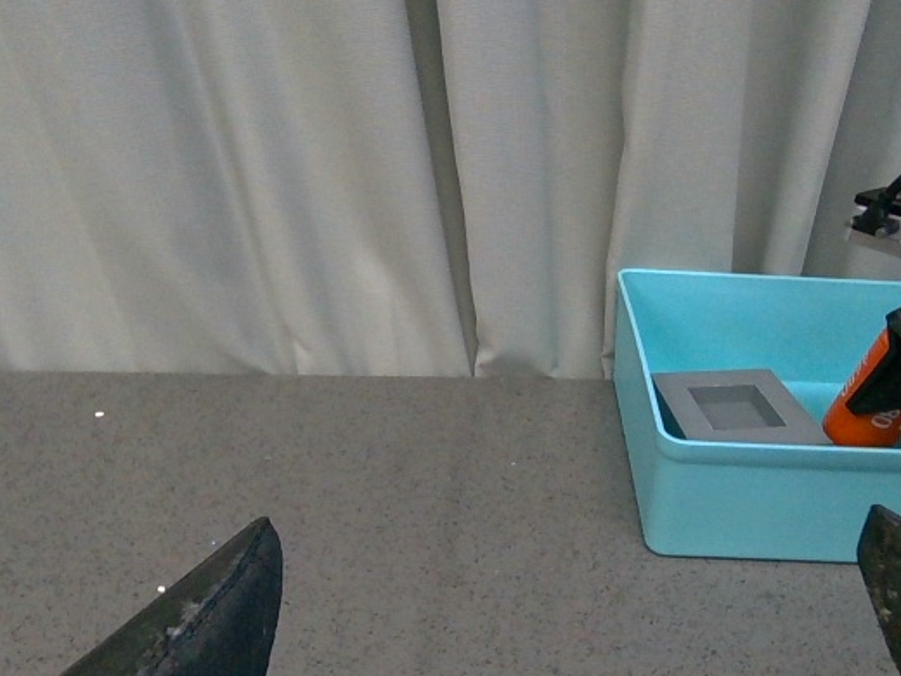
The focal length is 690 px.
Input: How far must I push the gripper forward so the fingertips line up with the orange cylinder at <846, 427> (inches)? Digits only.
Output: 12.3
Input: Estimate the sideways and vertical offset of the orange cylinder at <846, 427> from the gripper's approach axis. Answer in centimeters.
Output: right: 22.4, down: 17.5
